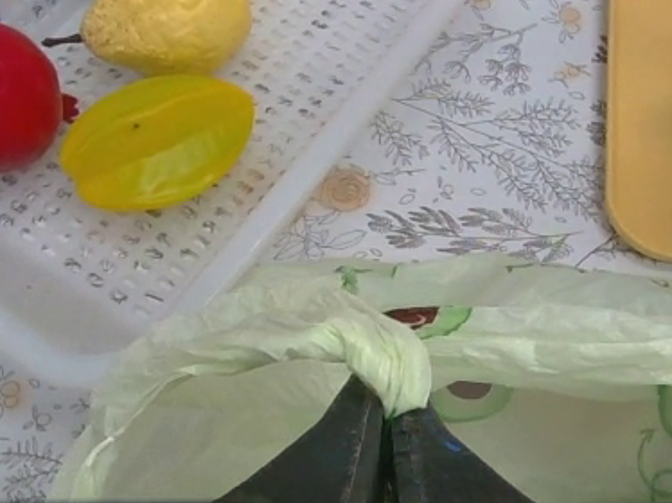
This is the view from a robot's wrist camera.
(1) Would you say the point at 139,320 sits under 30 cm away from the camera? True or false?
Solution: False
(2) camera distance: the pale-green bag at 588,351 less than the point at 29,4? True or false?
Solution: True
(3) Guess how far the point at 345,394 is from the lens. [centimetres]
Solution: 12.5 cm
